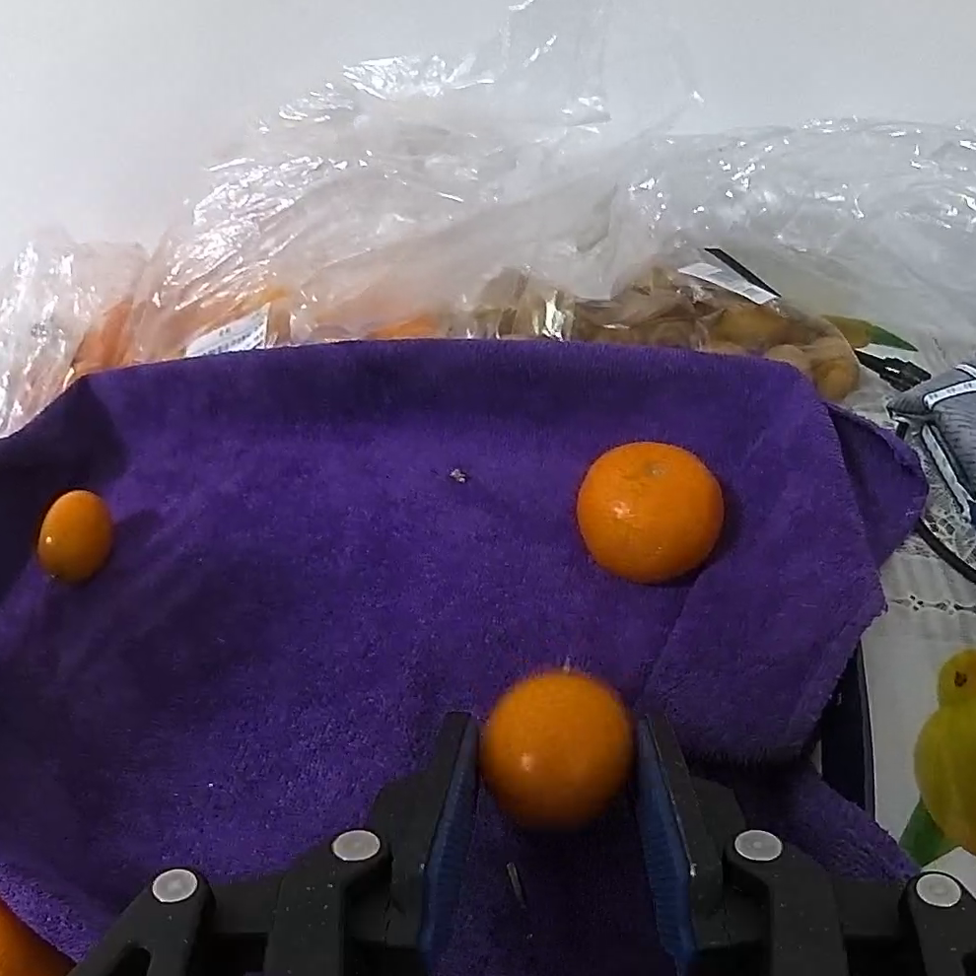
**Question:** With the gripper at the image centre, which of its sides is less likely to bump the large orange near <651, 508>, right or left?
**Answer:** left

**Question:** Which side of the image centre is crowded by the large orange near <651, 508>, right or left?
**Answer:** right

